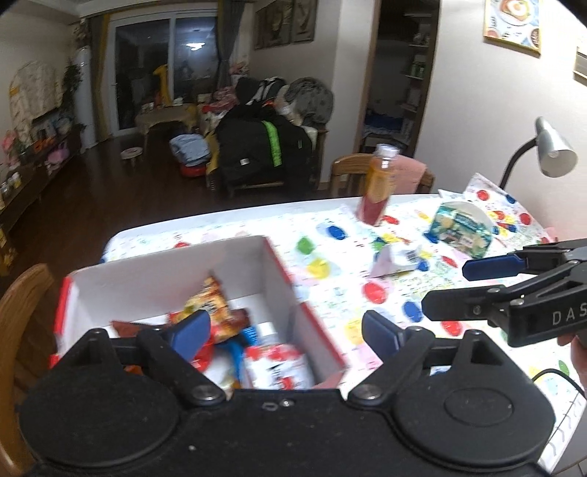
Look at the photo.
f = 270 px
- which one is more distant the yellow-and-red chip bag located at 213,305 or the red-and-white drink pouch located at 275,367
- The yellow-and-red chip bag
- What depth would a depth sensor at the camera report for point 240,144? Roughly is fine. Don't use digits.
- One hundred seventy-four centimetres
- how far away is the red-and-white cardboard box located at 279,272 from the camera in this shot
Roughly is fine. Don't use digits.
- Thirty-two centimetres
- How far is the red-and-white drink pouch located at 275,367 away from the red-and-white cardboard box located at 279,272? Roughly is fine. Don't use digits.
- Eleven centimetres
